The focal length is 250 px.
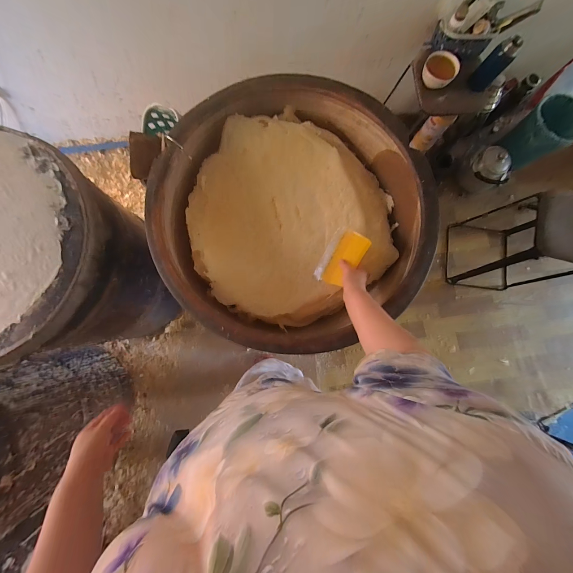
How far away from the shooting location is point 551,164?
1463 millimetres

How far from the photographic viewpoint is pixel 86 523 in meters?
0.36

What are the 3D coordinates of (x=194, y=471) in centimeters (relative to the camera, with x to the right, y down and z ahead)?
(-10.1, 20.3, 27.4)

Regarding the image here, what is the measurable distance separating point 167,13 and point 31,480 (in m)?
1.62

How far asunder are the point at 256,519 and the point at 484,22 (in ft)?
4.89

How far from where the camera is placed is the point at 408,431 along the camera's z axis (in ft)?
0.64

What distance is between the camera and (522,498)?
5.37 inches

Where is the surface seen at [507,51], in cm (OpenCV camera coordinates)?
(78.9, -83.8, 89.4)

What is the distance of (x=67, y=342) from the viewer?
27.64 inches

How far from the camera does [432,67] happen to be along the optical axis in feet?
3.17

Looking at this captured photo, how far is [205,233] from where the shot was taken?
0.68 m

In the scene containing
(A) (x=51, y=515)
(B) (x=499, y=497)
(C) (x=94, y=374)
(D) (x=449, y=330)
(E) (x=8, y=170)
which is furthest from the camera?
(D) (x=449, y=330)

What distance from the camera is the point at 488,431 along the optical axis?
0.17 metres

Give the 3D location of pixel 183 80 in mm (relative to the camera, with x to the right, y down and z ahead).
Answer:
(-461, -919, 1118)

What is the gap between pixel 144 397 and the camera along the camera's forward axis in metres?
1.24

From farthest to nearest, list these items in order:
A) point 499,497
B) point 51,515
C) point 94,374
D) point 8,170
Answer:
1. point 94,374
2. point 8,170
3. point 51,515
4. point 499,497

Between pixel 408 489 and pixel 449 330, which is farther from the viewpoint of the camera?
pixel 449 330

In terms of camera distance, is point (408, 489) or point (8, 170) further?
point (8, 170)

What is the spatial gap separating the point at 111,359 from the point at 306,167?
1.23 metres

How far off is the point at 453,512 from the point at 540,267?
177.9 centimetres

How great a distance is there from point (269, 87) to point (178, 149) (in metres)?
0.29

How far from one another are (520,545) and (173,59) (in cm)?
153.5

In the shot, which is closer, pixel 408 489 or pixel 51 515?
pixel 408 489
